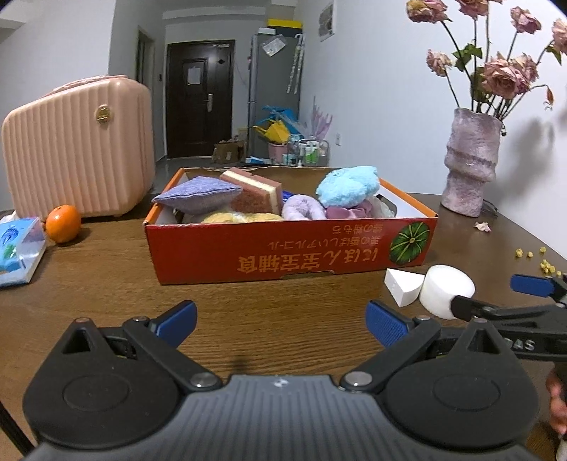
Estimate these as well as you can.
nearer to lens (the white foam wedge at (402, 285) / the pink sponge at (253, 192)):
The white foam wedge
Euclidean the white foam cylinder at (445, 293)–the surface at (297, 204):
0.201 m
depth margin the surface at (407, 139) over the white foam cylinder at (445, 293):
0.813 m
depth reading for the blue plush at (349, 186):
0.320 m
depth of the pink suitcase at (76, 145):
0.311 m
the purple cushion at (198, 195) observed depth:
0.266 m
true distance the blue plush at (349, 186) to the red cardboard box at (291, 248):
0.120 m
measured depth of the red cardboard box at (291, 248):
0.264 m
